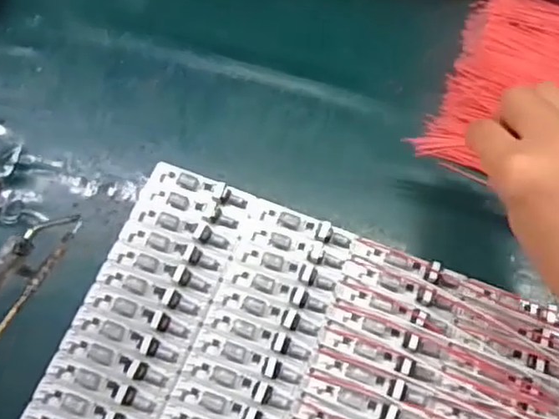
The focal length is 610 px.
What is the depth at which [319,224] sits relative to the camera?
16.08 inches

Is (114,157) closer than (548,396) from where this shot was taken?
No

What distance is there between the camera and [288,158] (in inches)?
16.86

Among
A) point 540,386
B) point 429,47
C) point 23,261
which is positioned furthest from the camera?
point 429,47

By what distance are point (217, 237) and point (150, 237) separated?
1.78 inches

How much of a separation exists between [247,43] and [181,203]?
0.450 ft

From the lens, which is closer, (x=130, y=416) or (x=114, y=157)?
(x=130, y=416)

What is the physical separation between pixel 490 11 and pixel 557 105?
176 mm

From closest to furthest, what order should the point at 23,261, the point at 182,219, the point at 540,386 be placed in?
the point at 23,261 → the point at 540,386 → the point at 182,219

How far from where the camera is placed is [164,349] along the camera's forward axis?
15.24 inches

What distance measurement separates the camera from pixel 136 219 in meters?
0.42

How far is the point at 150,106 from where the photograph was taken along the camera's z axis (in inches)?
17.54

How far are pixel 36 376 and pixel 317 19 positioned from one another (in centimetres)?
31.6

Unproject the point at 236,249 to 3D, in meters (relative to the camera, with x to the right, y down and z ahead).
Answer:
(-0.027, 0.025, 0.407)

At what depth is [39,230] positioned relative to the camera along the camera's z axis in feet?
1.08

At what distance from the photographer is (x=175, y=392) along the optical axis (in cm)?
38.4

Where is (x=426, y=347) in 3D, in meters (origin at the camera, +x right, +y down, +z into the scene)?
(0.092, 0.084, 0.382)

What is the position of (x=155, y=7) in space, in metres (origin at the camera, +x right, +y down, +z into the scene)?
(-0.096, -0.158, 0.468)

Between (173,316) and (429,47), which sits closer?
(173,316)

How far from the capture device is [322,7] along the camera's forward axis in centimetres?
47.9

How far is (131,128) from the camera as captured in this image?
44.1cm

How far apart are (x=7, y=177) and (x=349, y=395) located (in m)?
0.27

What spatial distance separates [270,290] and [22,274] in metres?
0.14
